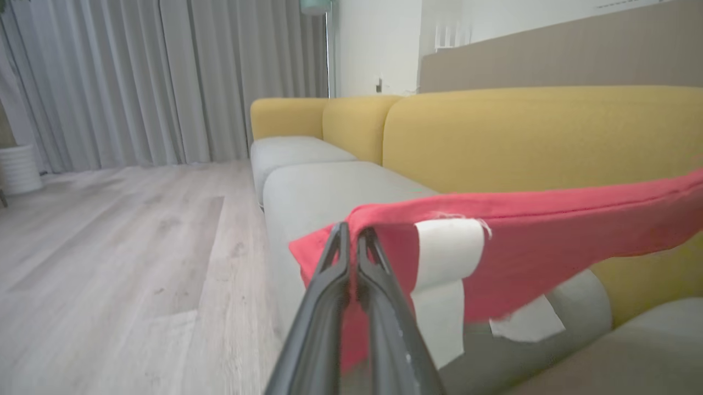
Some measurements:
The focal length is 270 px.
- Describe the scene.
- A gripper is holding a piece of red fabric with white patches in front of a sofa with grey seats and a yellow back. Behind it, long grey curtains hang at the far side of the room. The floor has light wood-look planks.
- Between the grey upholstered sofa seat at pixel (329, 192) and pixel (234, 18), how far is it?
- 2.81 m
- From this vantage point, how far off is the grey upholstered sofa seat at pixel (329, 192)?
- 0.83 m
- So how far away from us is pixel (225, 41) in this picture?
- 2.66 m
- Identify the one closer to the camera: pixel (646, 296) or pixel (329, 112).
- pixel (646, 296)
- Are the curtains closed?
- Yes, they look drawn.
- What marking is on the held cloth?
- It has white patches on a red background.
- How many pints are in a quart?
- Two pints
